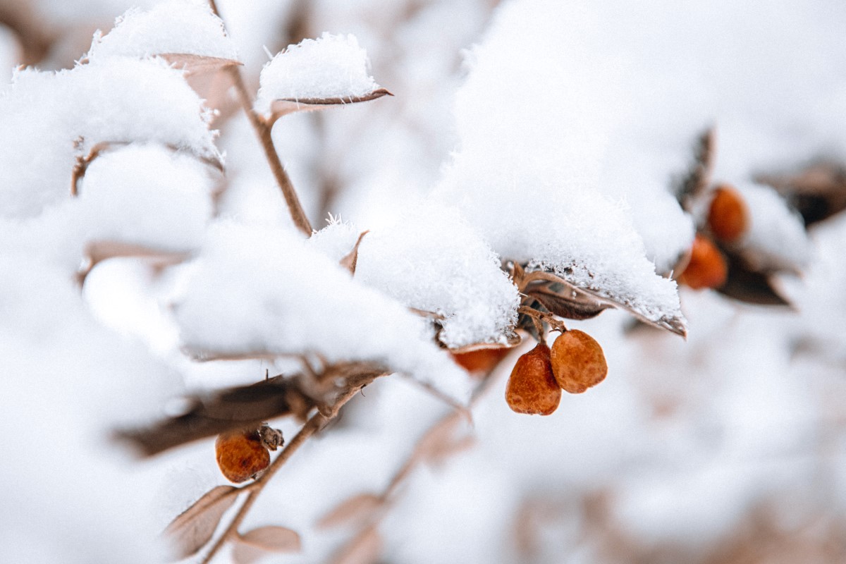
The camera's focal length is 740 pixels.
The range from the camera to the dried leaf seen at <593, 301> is 3.4 in.
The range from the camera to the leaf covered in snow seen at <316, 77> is 3.5 in.
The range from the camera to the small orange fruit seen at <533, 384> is 3.4 in.
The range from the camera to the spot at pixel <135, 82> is 3.2 in.
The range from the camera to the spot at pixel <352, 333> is 2.7 in.
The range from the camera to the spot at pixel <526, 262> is 3.4 in.
